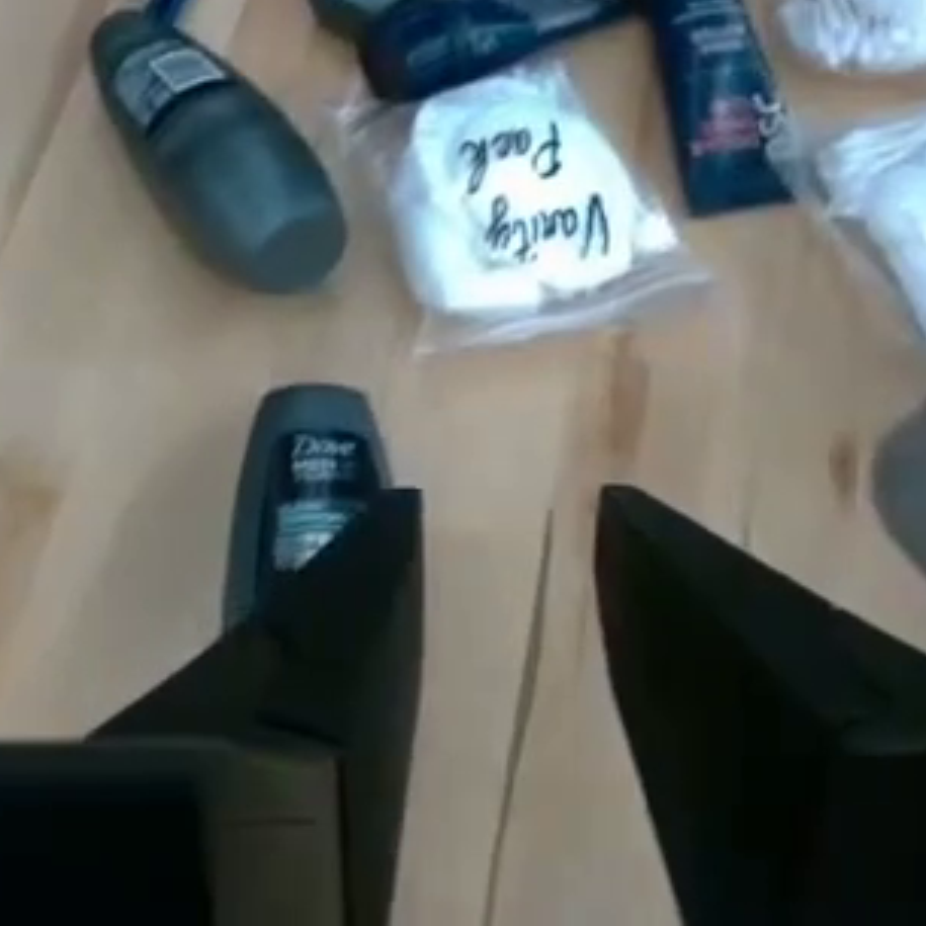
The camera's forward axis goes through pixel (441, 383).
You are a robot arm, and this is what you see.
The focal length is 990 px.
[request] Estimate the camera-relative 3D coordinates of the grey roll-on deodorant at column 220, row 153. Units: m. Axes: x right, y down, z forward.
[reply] [-0.059, -0.060, 0.270]
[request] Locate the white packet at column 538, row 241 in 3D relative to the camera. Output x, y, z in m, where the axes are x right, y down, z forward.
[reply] [0.030, -0.038, 0.286]
